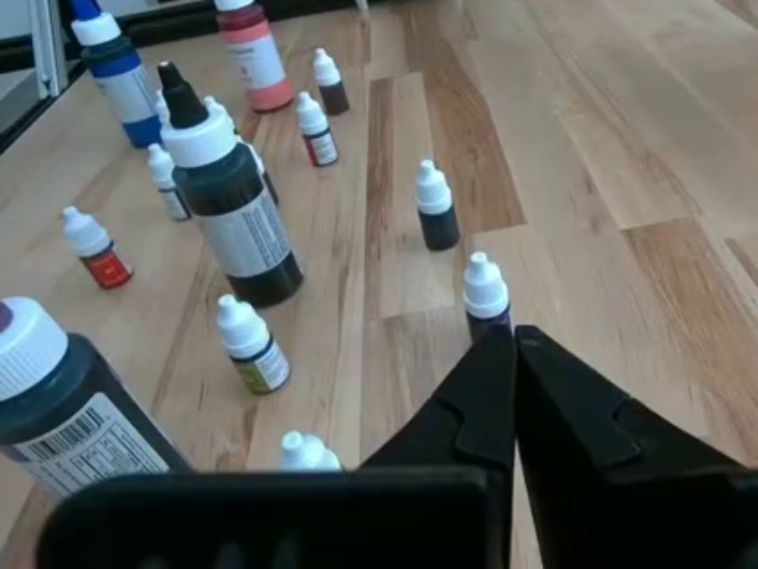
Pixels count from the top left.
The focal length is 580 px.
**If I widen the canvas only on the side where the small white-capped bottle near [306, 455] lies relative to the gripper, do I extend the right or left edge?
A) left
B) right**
A) left

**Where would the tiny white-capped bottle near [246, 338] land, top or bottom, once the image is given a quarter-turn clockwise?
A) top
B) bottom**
A) top

